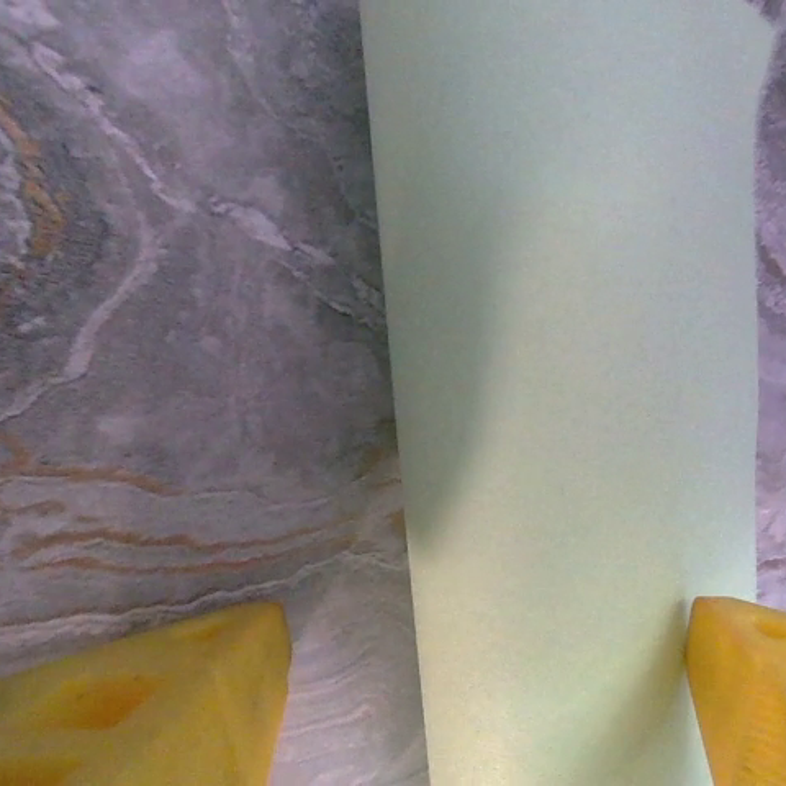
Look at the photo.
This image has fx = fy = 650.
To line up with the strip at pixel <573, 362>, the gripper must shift right.
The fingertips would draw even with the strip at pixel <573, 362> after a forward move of 1.7 centimeters.
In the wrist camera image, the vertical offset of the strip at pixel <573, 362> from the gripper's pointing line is 3.6 centimeters up.
